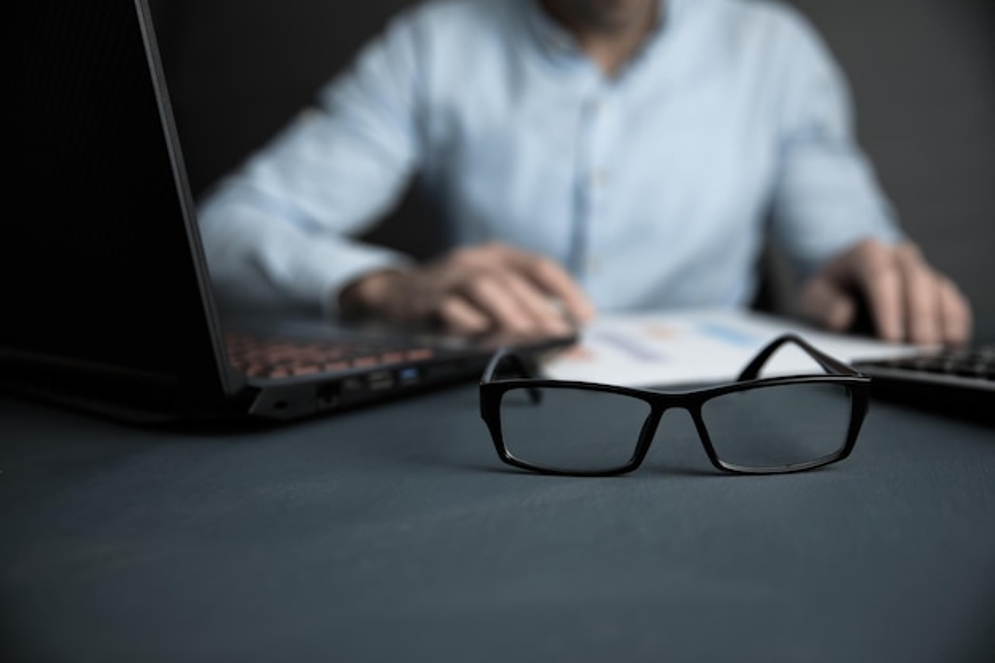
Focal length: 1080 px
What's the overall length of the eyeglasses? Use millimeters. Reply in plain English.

Approximately 151 millimetres.

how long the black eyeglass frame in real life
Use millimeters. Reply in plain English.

That's around 137 millimetres.

